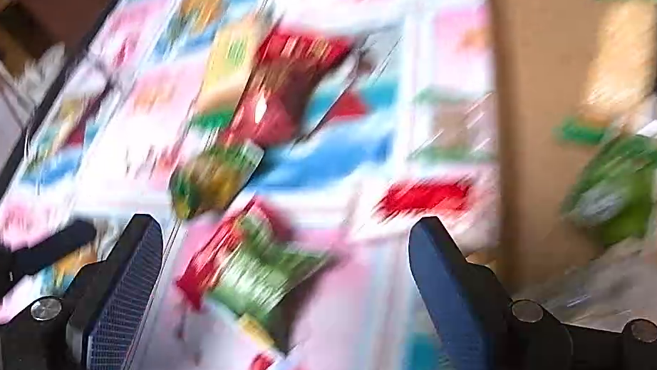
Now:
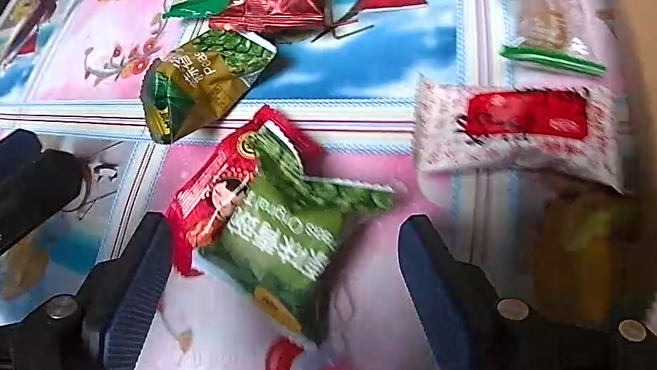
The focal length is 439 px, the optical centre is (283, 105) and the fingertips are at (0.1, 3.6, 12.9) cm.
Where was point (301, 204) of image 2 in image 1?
[269, 260]
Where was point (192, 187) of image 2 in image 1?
[203, 252]
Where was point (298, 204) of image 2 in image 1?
[267, 260]
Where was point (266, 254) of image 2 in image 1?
[243, 294]
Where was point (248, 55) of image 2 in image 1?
[243, 160]
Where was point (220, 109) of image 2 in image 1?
[225, 197]
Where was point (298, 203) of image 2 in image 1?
[266, 259]
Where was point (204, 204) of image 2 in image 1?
[211, 263]
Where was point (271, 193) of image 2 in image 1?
[250, 253]
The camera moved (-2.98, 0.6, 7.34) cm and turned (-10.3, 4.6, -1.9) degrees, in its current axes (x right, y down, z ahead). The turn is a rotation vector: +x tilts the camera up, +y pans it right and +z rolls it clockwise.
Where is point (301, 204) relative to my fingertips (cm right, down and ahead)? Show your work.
In image 1: (269, 260)
Lens distortion: small
Without the rotation = (269, 260) rotated by (10.3, -4.6, 1.9) degrees = (231, 175)
Shift in x = 231 - 301 = -70 px
Pixels from centre = 231 - 283 = -52 px
Depth = (focal length * move right - pixels from centre * move ahead) / shift = (439 * (-2.98) - (-52) * 7.34) / (-70) = (-1308.22 - (-381.68)) / (-70) = -926.54 / (-70) = 13.2 cm
Right of the camera = (x - centre x) * depth / focal length = (301 - 283) * 13.2 / 439 = 0.5 cm
Down from the camera = (y - centre y) * depth / focal length = (204 - 105) * 13.2 / 439 = 3.0 cm
Offset = (right, down, depth) - fingertips = (0.5, 3.0, 13.2) - (0.1, 3.6, 12.9) = (0.4, -0.6, 0.3) cm
Would closing now pinch that exact spot? maybe
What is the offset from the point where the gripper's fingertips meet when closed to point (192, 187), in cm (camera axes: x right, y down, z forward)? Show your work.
In image 1: (203, 252)
Lens distortion: too large to triangulate
Depth by eye ≈ 15.7 cm
Right of the camera ≈ -3.4 cm
Down from the camera ≈ 3.0 cm
Offset = (right, down, depth) - fingertips = (-3.4, 3.0, 15.7) - (0.1, 3.6, 12.9) = (-3.5, -0.6, 2.8) cm
Would closing now pinch that exact spot? no
